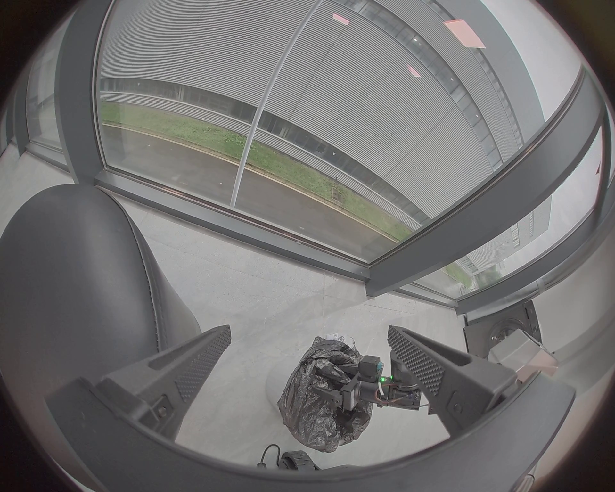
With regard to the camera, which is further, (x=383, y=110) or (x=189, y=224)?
(x=189, y=224)

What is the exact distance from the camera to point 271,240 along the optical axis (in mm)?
648

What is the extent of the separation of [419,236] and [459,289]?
3.993ft

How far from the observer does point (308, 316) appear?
0.616m

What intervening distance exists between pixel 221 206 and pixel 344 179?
18.30 inches

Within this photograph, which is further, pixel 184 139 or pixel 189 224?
pixel 189 224

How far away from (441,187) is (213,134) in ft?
2.465

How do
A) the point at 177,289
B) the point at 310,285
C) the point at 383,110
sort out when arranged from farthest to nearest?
1. the point at 310,285
2. the point at 177,289
3. the point at 383,110

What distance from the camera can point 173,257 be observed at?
0.469 meters

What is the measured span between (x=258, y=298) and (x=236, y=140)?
509mm

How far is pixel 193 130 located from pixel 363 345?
102.1cm

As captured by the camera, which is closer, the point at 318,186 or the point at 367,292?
the point at 318,186

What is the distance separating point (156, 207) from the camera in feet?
1.585

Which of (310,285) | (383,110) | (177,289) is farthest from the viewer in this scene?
(310,285)

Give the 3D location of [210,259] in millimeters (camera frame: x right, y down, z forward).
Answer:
(-341, 41, 536)

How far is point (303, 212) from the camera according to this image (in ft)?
2.008

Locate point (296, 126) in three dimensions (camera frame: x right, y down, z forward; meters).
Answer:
(-0.030, -0.316, 0.373)

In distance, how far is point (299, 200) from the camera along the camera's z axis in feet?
1.859

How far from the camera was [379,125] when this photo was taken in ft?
1.153

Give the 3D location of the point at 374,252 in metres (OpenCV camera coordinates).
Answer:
(0.325, 0.023, 0.782)

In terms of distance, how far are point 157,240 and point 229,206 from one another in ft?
0.962

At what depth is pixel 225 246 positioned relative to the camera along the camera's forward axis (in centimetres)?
58.8

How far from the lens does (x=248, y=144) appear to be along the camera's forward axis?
41.3 cm
